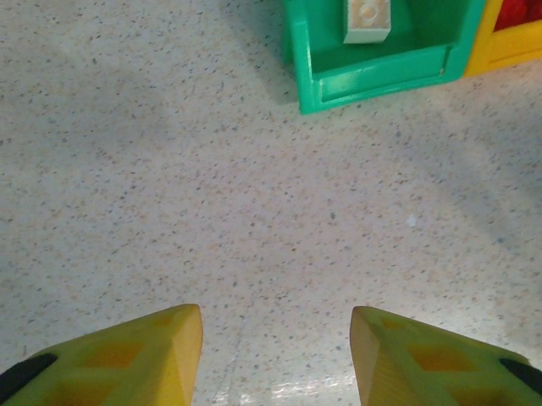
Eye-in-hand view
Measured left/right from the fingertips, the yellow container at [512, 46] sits 163 mm right.
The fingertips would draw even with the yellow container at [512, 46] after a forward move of 186 mm.
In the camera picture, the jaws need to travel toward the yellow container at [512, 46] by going up.
